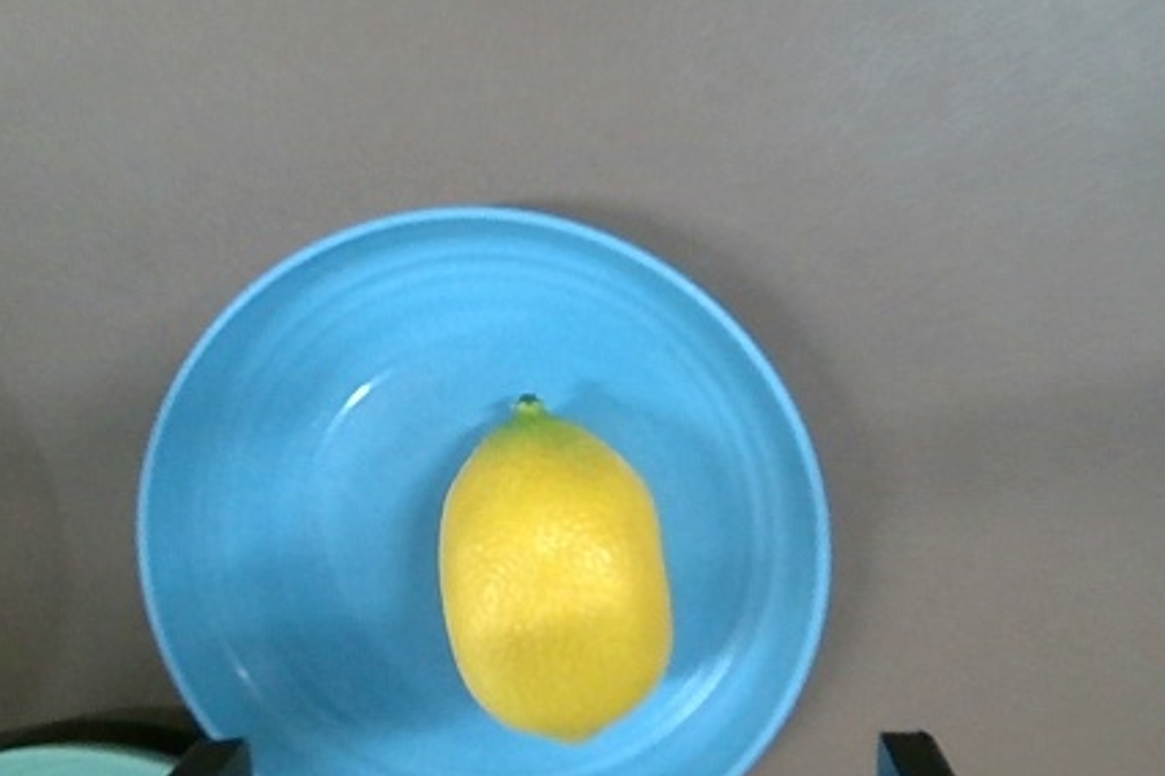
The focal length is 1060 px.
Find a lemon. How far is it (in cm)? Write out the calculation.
Position in the image: (556, 575)
Opposite edges: (523, 400), (580, 743)
Apparent size = √((580 − 523)² + (743 − 400)²) = 348 px
Real size ≈ 9.0 cm
Depth = focal length × real size / apparent size = 1060 × 9.0 / 348 = 27.4 cm
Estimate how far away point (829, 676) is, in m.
0.324
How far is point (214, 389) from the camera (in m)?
0.294
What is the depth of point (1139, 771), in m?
0.322
